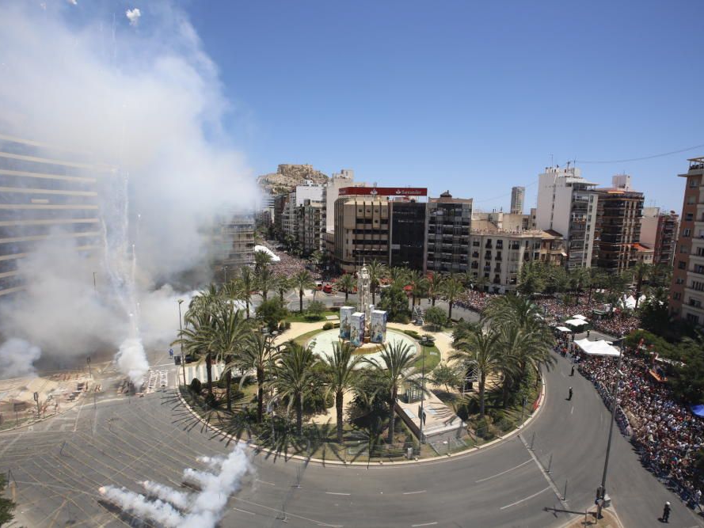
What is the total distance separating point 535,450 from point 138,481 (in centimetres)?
2785

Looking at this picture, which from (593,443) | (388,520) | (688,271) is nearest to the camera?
(388,520)

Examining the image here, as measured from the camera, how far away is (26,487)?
87.8 feet

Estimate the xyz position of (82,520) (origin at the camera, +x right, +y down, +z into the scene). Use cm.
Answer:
(-1533, 1466, 2390)

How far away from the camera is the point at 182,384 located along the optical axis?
41011 millimetres

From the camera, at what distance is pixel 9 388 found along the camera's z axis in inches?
1546

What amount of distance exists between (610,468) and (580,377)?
55.2ft

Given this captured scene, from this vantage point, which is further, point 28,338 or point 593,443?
point 28,338

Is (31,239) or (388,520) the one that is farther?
(31,239)

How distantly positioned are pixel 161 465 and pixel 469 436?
22.7 metres

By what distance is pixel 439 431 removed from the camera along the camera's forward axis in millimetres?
32039

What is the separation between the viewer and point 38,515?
962 inches

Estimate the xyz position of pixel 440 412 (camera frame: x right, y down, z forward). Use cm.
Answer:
(768, 1285, 3495)

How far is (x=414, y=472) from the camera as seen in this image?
91.7ft

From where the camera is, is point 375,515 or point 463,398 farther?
point 463,398

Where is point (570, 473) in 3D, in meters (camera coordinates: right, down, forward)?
(15.12, 14.52, 27.69)

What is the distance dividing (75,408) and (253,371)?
50.4 ft

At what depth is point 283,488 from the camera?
26.2 meters

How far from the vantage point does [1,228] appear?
157ft

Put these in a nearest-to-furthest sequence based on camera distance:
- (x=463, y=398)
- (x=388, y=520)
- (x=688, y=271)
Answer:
1. (x=388, y=520)
2. (x=463, y=398)
3. (x=688, y=271)

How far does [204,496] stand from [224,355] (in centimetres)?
1216

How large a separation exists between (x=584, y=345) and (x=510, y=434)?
60.0 ft

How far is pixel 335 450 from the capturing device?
30.2m
